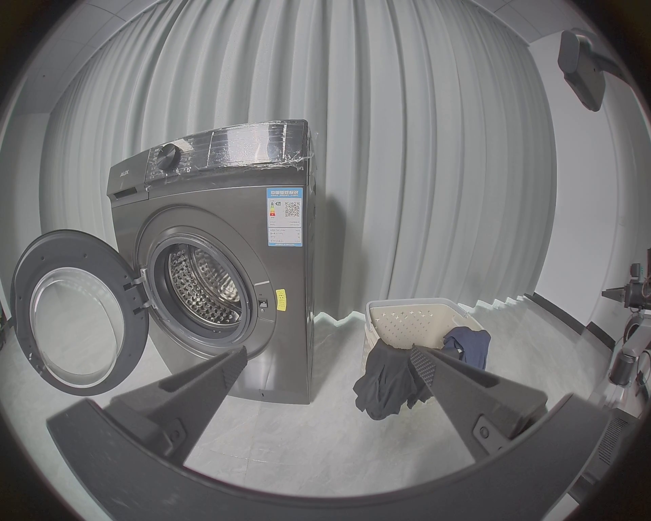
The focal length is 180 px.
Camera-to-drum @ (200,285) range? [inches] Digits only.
19.9
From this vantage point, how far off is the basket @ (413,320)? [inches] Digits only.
25.8
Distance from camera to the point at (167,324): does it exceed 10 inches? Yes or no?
yes
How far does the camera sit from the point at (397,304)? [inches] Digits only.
24.9
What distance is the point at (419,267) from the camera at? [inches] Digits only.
37.7
